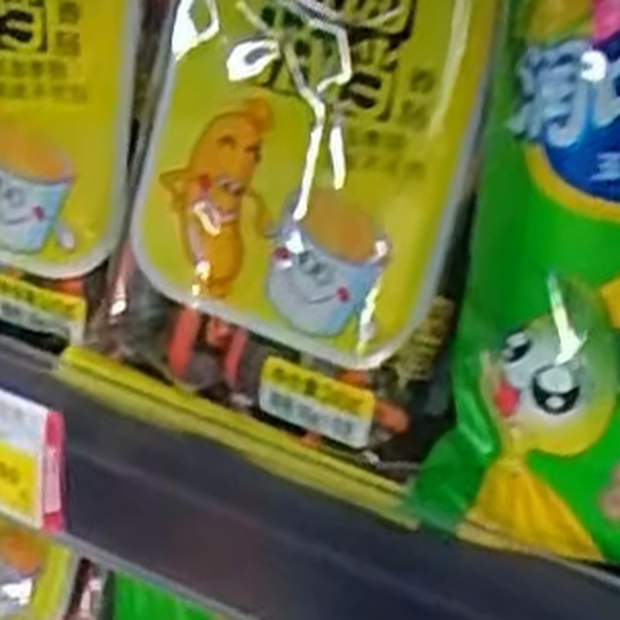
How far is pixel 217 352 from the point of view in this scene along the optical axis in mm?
362

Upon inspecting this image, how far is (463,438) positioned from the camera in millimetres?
337

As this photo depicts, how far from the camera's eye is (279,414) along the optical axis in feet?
1.168

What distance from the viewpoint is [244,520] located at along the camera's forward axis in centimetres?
36.7

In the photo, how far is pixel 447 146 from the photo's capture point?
332 mm

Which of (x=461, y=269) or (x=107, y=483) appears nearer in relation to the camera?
(x=461, y=269)

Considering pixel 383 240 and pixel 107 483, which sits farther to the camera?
pixel 107 483

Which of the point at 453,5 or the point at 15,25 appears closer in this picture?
the point at 453,5

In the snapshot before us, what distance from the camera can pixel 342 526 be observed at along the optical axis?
0.353 metres

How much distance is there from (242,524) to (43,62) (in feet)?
0.419

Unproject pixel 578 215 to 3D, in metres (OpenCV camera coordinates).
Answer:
(0.058, -0.020, 0.307)

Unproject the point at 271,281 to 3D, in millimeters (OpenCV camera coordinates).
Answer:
(-9, -7, 345)

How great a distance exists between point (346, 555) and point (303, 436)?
0.033 meters

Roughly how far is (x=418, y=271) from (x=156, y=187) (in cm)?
7.0

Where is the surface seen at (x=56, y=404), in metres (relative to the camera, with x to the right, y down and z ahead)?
(-0.069, 0.026, 0.392)

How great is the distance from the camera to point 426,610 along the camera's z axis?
1.100 ft

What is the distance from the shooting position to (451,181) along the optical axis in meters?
0.334

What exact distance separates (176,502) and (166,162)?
0.089 metres

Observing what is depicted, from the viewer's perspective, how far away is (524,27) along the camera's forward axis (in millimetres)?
309

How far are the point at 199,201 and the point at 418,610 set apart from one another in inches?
4.48
